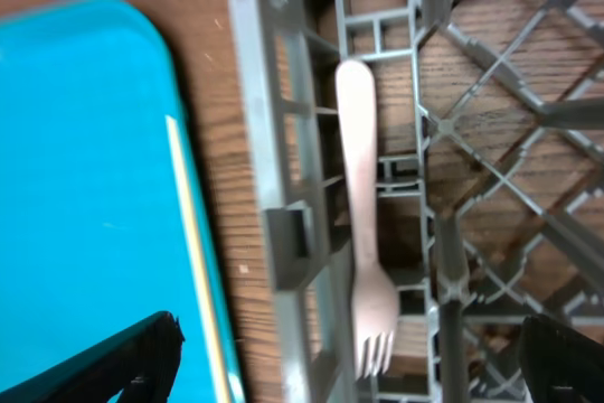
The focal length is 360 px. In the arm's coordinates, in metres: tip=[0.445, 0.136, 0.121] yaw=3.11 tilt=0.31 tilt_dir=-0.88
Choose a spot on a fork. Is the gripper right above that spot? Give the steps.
Fork: at (376, 298)
Going straight down, the gripper lands at: (393, 220)
Error right in the picture ~ -0.003 m
Error up in the picture ~ -0.027 m
Picture right, in the arm's axes = (cos(yaw), sin(yaw)) = (cos(3.11), sin(3.11)) = (-1.000, 0.032)
Picture up, in the arm's axes = (-sin(yaw), cos(yaw)) = (-0.032, -1.000)
Move = error right * picture right + error up * picture up = -0.003 * (-1.000, 0.032) + (-0.027) * (-0.032, -1.000) = (0.004, 0.027) m
New position = tip + move = (0.445, 0.136) + (0.004, 0.027) = (0.449, 0.163) m
Length of the move = sqrt(0.004**2 + 0.027**2) = 0.027 m
Lined up (within 0.02 m)? 0.027 >= 0.02, so no
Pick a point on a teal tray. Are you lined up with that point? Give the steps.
Teal tray: at (97, 242)
Going straight down, the gripper lands at: (393, 220)
Error right in the picture ~ -0.219 m
Error up in the picture ~ -0.032 m
Picture right, in the arm's axes = (cos(yaw), sin(yaw)) = (cos(3.11), sin(3.11)) = (-1.000, 0.032)
Picture up, in the arm's axes = (-sin(yaw), cos(yaw)) = (-0.032, -1.000)
Move = error right * picture right + error up * picture up = -0.219 * (-1.000, 0.032) + (-0.032) * (-0.032, -1.000) = (0.220, 0.025) m
New position = tip + move = (0.445, 0.136) + (0.220, 0.025) = (0.665, 0.161) m
Length of the move = sqrt(0.220**2 + 0.025**2) = 0.221 m
Lined up (within 0.02 m)? 0.221 >= 0.02, so no
